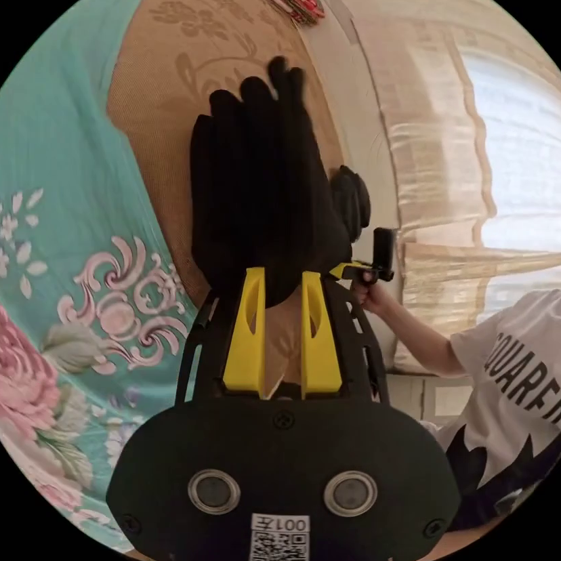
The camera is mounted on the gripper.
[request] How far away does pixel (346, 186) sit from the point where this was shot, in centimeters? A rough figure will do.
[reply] 75 centimeters
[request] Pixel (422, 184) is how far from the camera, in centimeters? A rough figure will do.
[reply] 100 centimeters
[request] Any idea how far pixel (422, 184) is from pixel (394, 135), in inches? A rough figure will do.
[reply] 15 inches
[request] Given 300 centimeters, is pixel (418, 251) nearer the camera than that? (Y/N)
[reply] Y
